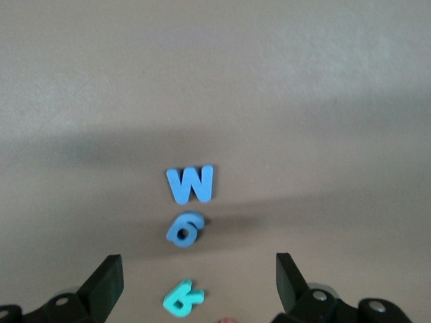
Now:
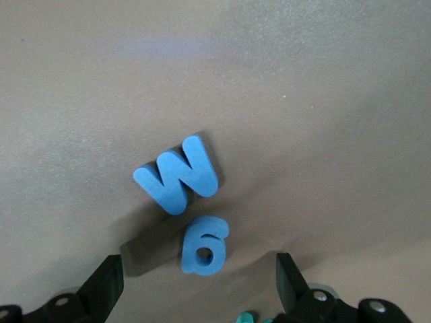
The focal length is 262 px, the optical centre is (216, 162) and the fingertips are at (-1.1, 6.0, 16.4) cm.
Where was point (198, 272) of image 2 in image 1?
[174, 242]
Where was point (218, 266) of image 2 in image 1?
[188, 243]
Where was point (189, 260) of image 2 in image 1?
[173, 233]
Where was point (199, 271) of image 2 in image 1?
[176, 241]
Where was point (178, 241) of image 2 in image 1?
[171, 219]
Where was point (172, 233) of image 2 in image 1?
[171, 213]
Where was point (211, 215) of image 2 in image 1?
[198, 212]
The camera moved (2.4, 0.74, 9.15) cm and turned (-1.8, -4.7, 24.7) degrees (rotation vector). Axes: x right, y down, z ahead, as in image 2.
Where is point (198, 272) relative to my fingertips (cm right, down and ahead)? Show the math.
In image 1: (174, 242)
Lens distortion: small
Corrected for the turn = (174, 242) rotated by (1.8, 4.7, -24.7) degrees = (230, 239)
Shift in y = 239 − 272 = -33 px
Pixels from centre = 239 − 162 = 77 px
Depth = (focal length × move down − pixels from centre × move ahead) / shift = (262 × 0.74 − 77 × 9.15) / (-33) = (193.88 − 704.55) / (-33) = -510.67 / (-33) = 15.5 cm
Right of the camera = (x − centre x) × depth / focal length = (198 − 216) × 15.5 / 262 = -1.1 cm
Down from the camera = (y − centre y) × depth / focal length = (272 − 162) × 15.5 / 262 = 6.5 cm
Offset = (right, down, depth) − fingertips = (-1.1, 6.5, 15.5) − (-1.1, 6.0, 16.4) = (0.0, 0.5, -0.9) cm
Between the fingers? yes
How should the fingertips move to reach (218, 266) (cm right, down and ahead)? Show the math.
In image 1: (188, 243)
Lens distortion: small
Corrected for the turn = (188, 243) rotated by (1.8, 4.7, -24.7) degrees = (243, 234)
Shift in y = 234 − 266 = -32 px
Pixels from centre = 234 − 162 = 72 px
Depth = (focal length × move down − pixels from centre × move ahead) / shift = (262 × 0.74 − 72 × 9.15) / (-32) = (193.88 − 658.8) / (-32) = -464.92 / (-32) = 14.5 cm
Right of the camera = (x − centre x) × depth / focal length = (218 − 216) × 14.5 / 262 = 0.1 cm
Down from the camera = (y − centre y) × depth / focal length = (266 − 162) × 14.5 / 262 = 5.8 cm
Offset = (right, down, depth) − fingertips = (0.1, 5.8, 14.5) − (-1.1, 6.0, 16.4) = (1.2, -0.2, -1.9) cm
Between the fingers? yes
